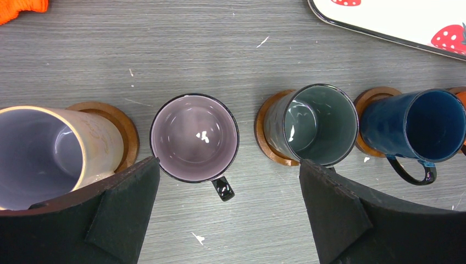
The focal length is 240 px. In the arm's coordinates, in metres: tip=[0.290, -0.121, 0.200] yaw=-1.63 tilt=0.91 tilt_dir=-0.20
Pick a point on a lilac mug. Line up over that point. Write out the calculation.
Lilac mug: pixel (194, 133)
Spot straight below the gripper: (208, 150)
Offset right in the picture ≈ -0.018 m
Offset up in the picture ≈ 0.022 m
Picture right, in the arm's axes = (cos(yaw), sin(yaw)) = (cos(-1.63), sin(-1.63)) = (-0.059, -0.998)
Picture up, in the arm's axes = (-sin(yaw), cos(yaw)) = (0.998, -0.059)
Move = offset right × picture right + offset up × picture up = -0.018 × (-0.059, -0.998) + 0.022 × (0.998, -0.059) = (0.023, 0.017) m
Target = tip + move = (0.290, -0.121) + (0.023, 0.017) = (0.313, -0.104) m
Length of the move = √(0.023² + 0.017²) = 0.029 m
Lined up before moving (within 0.02 m)? 0.029 ≥ 0.02, so no
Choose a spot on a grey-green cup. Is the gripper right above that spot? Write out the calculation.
Grey-green cup: pixel (311, 126)
Spot straight below the gripper: (208, 150)
Offset right in the picture ≈ 0.146 m
Offset up in the picture ≈ 0.032 m
Picture right, in the arm's axes = (cos(yaw), sin(yaw)) = (cos(-1.63), sin(-1.63)) = (-0.059, -0.998)
Picture up, in the arm's axes = (-sin(yaw), cos(yaw)) = (0.998, -0.059)
Move = offset right × picture right + offset up × picture up = 0.146 × (-0.059, -0.998) + 0.032 × (0.998, -0.059) = (0.023, -0.148) m
Target = tip + move = (0.290, -0.121) + (0.023, -0.148) = (0.313, -0.269) m
Length of the move = √(0.023² + (-0.148)²) = 0.150 m
Lined up (within 0.02 m)? 0.150 ≥ 0.02, so no
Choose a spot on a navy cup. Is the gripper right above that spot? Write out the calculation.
Navy cup: pixel (413, 123)
Spot straight below the gripper: (208, 150)
Offset right in the picture ≈ 0.298 m
Offset up in the picture ≈ 0.037 m
Picture right, in the arm's axes = (cos(yaw), sin(yaw)) = (cos(-1.63), sin(-1.63)) = (-0.059, -0.998)
Picture up, in the arm's axes = (-sin(yaw), cos(yaw)) = (0.998, -0.059)
Move = offset right × picture right + offset up × picture up = 0.298 × (-0.059, -0.998) + 0.037 × (0.998, -0.059) = (0.019, -0.300) m
Target = tip + move = (0.290, -0.121) + (0.019, -0.300) = (0.309, -0.421) m
Length of the move = √(0.019² + (-0.300)²) = 0.301 m
Lined up (within 0.02 m)? 0.301 ≥ 0.02, so no
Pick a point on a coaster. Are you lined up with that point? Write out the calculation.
Coaster: pixel (98, 108)
Spot straight below the gripper: (208, 150)
Offset right in the picture ≈ -0.139 m
Offset up in the picture ≈ 0.053 m
Picture right, in the arm's axes = (cos(yaw), sin(yaw)) = (cos(-1.63), sin(-1.63)) = (-0.059, -0.998)
Picture up, in the arm's axes = (-sin(yaw), cos(yaw)) = (0.998, -0.059)
Move = offset right × picture right + offset up × picture up = -0.139 × (-0.059, -0.998) + 0.053 × (0.998, -0.059) = (0.061, 0.136) m
Target = tip + move = (0.290, -0.121) + (0.061, 0.136) = (0.351, 0.015) m
Length of the move = √(0.061² + 0.136²) = 0.149 m
Lined up (within 0.02 m)? 0.149 ≥ 0.02, so no
